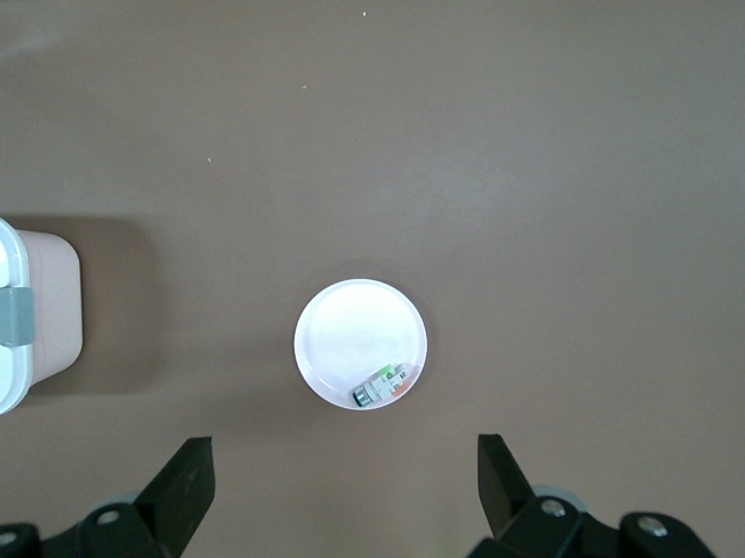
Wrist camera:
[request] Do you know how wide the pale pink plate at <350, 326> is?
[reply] ~183 mm
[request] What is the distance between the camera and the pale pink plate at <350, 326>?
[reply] ~642 mm
